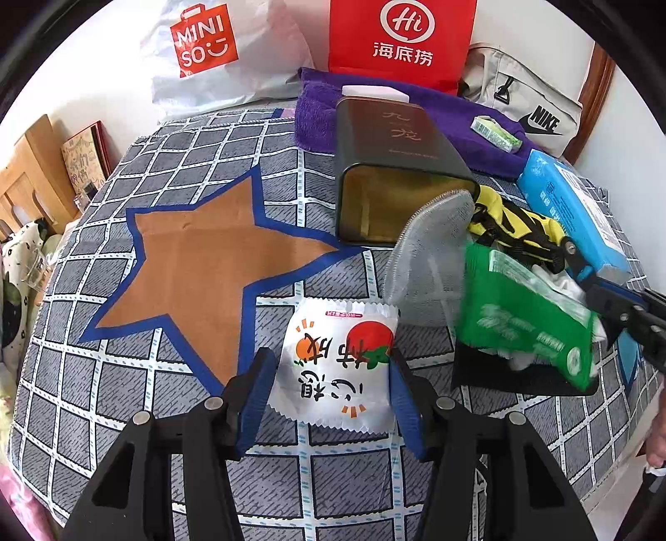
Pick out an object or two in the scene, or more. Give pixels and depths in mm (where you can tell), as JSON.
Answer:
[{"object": "dark tin box", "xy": [386, 166], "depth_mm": 112}, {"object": "white snack packet", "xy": [337, 366], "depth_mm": 108}, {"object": "grey mesh pouch", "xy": [433, 254]}, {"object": "brown star", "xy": [200, 266], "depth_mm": 146}, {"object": "grid-patterned cloth", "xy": [124, 374], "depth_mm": 107}]

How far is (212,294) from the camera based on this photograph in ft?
0.450

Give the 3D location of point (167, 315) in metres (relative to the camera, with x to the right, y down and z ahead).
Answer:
(-0.095, 0.015, 0.129)

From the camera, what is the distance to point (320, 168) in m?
0.199

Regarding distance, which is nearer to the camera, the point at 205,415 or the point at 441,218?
the point at 205,415

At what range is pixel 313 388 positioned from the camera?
0.353 feet

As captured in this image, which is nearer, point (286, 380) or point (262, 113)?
point (286, 380)

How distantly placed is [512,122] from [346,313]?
46.3cm

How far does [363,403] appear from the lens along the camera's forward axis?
10.4 cm

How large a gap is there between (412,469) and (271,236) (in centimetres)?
15.7

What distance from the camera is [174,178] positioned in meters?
0.195

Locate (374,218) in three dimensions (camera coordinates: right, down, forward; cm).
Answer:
(2.7, -4.1, 14.3)

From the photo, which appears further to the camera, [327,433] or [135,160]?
[135,160]

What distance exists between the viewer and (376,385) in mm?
105

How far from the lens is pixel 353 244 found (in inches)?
6.35

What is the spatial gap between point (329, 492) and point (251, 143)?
0.938ft

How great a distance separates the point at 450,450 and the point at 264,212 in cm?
17.2

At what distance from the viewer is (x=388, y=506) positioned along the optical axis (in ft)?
0.285
